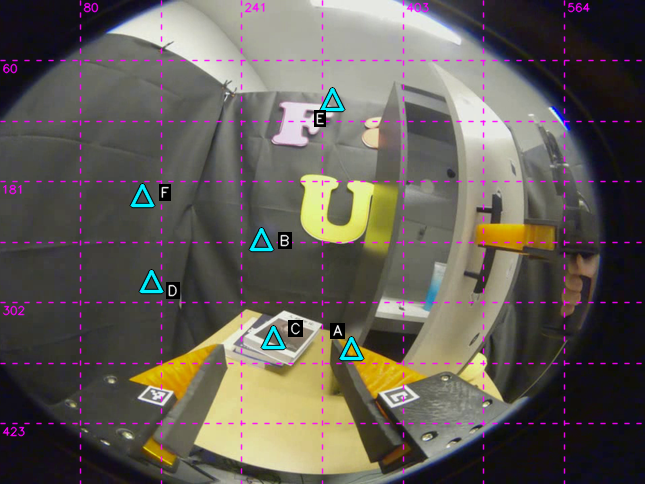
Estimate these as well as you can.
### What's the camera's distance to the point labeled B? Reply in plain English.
Roughly 973 mm from the viewpoint.

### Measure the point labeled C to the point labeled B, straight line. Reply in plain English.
About 528 mm.

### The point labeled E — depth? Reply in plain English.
Roughly 1020 mm from the viewpoint.

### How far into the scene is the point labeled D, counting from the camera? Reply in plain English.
Its depth is about 669 mm.

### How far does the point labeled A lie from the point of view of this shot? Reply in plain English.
Looks like 132 mm.

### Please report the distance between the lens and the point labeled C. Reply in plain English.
That's 616 mm.

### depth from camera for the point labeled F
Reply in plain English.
Looks like 610 mm.

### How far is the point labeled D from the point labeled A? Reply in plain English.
approx 907 mm

